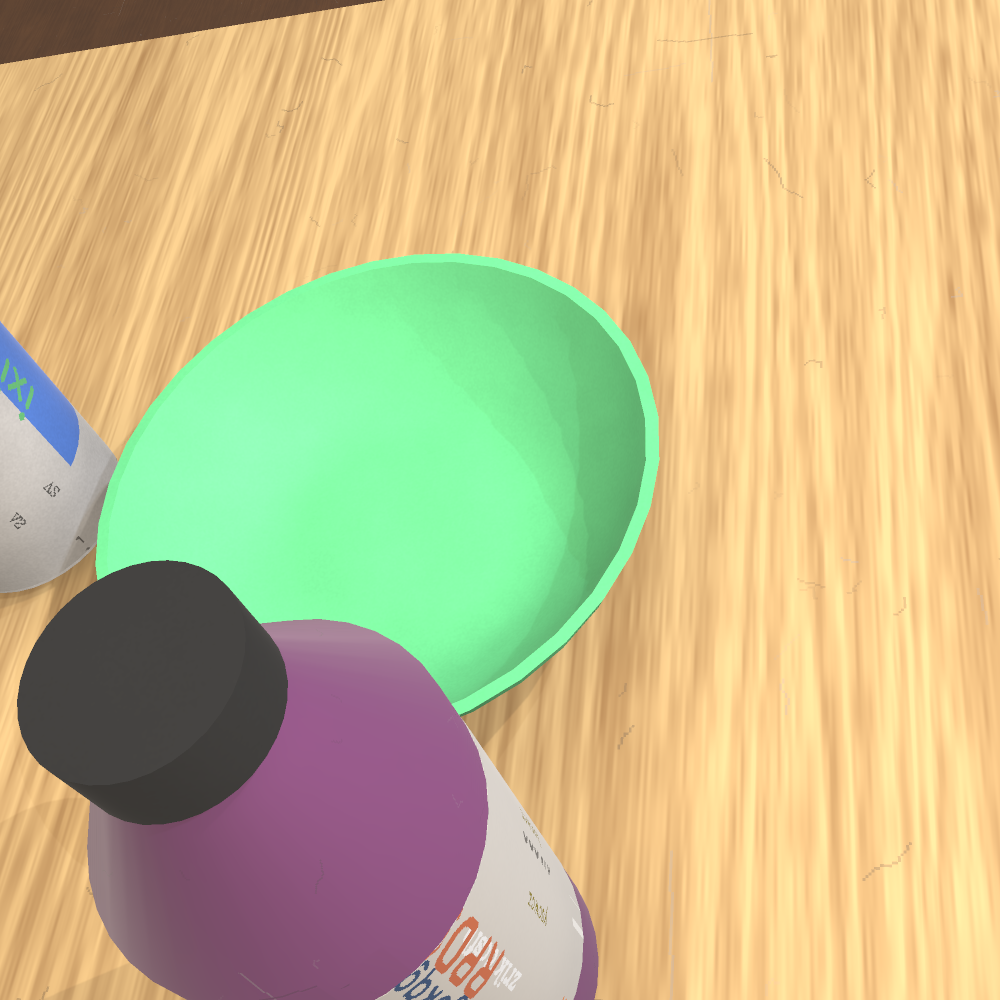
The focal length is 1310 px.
Given the point at (821,361) and the point at (122,663), the farther one from the lens is the point at (821,361).
From the lens, the point at (552,998) is about 0.234 m away.
The vector from the bowl near (404,463) to the point at (496,997) has a length of 0.160 m.
The bottle near (290,806) sits 0.166 m from the camera.
The depth of the bowl near (404,463) is 0.342 m.
